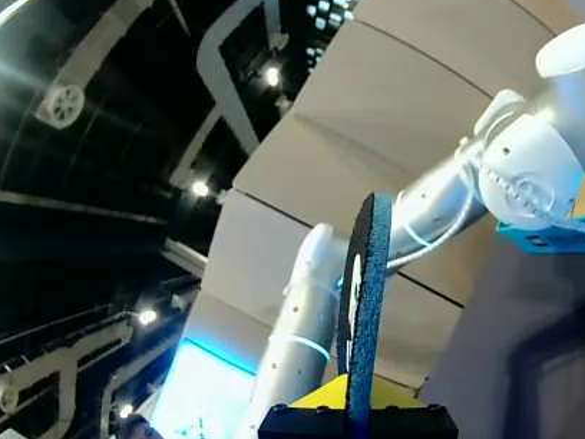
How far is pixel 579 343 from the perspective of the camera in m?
0.358

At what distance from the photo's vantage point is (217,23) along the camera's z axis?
418.6 cm

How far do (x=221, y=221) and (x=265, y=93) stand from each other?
4.833 m

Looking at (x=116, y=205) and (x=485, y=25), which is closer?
(x=485, y=25)

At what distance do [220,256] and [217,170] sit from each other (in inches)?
185.34

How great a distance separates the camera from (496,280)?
777mm

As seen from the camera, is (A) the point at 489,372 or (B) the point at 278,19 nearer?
(A) the point at 489,372

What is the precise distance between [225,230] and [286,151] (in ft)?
1.971

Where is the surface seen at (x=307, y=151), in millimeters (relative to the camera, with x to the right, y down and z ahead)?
(83, -430, 1881)

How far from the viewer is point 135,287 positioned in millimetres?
5885

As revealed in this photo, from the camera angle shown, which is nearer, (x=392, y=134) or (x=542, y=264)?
(x=542, y=264)

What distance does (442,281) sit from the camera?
5.418ft

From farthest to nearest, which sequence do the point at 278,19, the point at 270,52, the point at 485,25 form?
1. the point at 270,52
2. the point at 278,19
3. the point at 485,25

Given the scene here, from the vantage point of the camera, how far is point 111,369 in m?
5.424

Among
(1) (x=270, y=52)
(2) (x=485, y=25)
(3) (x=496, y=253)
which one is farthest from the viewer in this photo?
(1) (x=270, y=52)

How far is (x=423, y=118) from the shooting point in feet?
5.996

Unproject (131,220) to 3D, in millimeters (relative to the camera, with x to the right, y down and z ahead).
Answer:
(-3096, -98, 5184)

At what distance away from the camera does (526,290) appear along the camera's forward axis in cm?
61.2

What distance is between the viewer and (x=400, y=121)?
186.3cm

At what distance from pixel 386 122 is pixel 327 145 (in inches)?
16.73

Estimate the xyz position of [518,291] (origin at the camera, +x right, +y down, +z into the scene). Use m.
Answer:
(0.620, 0.186, 0.648)

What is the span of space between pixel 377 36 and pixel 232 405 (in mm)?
2670

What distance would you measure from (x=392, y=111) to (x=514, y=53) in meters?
1.053
